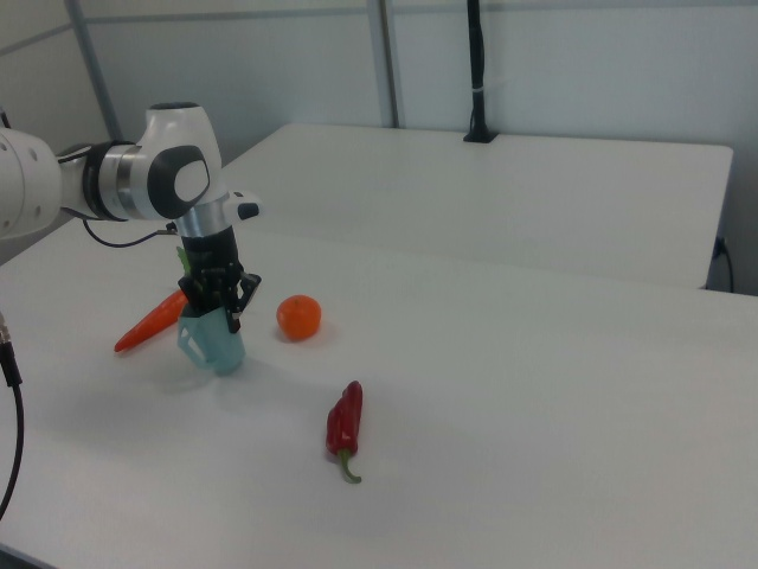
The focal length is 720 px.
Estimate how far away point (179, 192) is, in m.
0.90
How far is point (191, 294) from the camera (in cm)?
110.7
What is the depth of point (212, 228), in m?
1.01
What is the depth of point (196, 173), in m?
0.93
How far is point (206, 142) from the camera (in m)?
0.97
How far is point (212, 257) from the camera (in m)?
1.03
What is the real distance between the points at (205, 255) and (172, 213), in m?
0.13
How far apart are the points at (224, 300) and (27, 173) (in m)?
0.44
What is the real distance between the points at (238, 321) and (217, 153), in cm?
27.0
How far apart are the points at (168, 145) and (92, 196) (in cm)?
11.5
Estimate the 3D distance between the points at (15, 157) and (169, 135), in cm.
26.7
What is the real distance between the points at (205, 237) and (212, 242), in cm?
2.4
